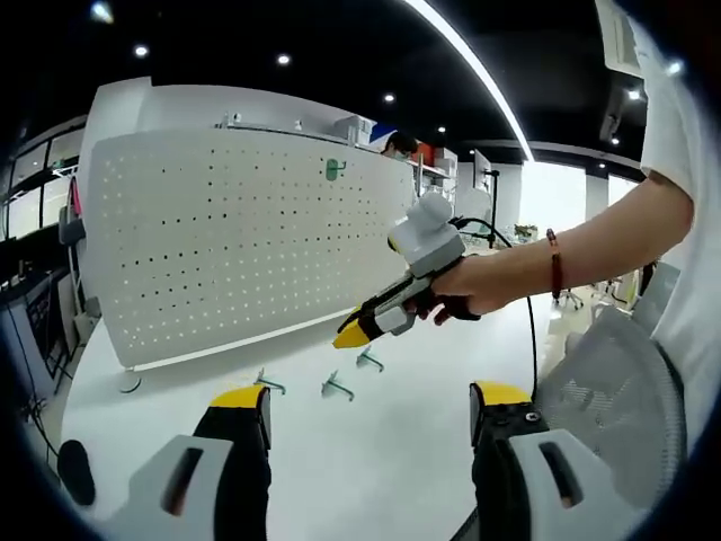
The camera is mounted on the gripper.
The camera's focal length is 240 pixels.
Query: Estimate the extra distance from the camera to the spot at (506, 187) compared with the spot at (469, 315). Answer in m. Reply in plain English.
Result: Approximately 4.522 m.
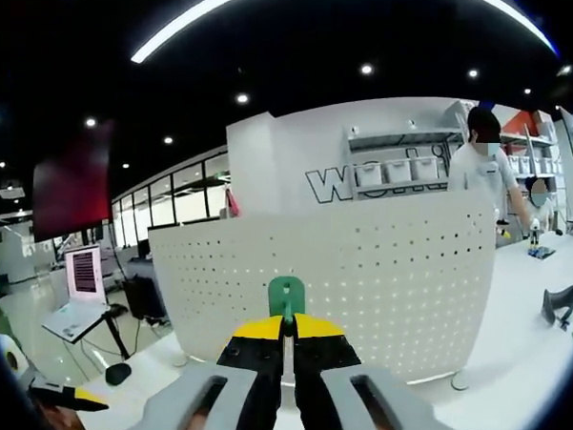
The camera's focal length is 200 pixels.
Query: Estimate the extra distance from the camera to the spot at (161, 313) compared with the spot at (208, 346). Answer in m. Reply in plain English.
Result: Approximately 1.616 m.
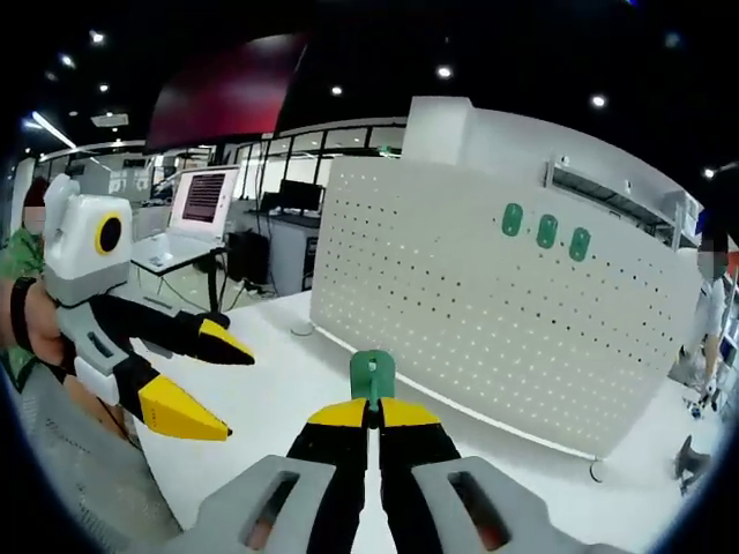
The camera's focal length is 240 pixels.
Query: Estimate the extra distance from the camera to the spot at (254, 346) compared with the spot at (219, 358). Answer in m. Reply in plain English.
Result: Approximately 0.277 m.
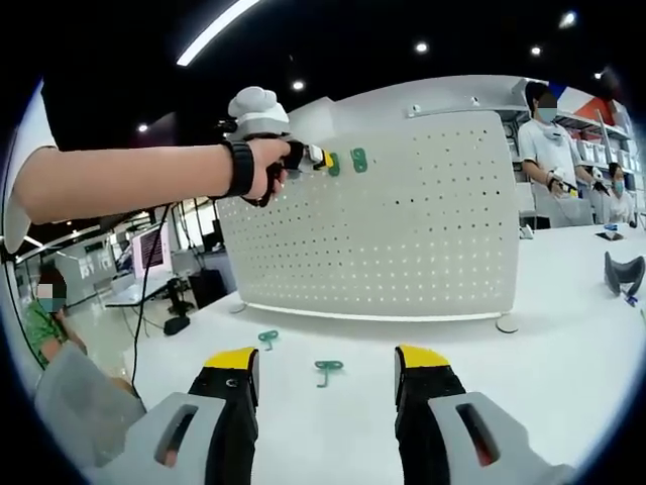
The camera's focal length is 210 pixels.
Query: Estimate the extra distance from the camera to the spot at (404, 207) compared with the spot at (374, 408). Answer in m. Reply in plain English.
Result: Approximately 0.133 m.
